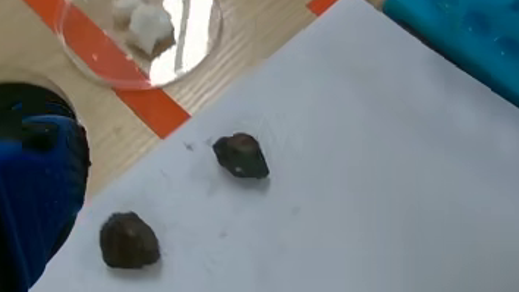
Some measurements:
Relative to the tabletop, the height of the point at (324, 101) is 0.0 centimeters.
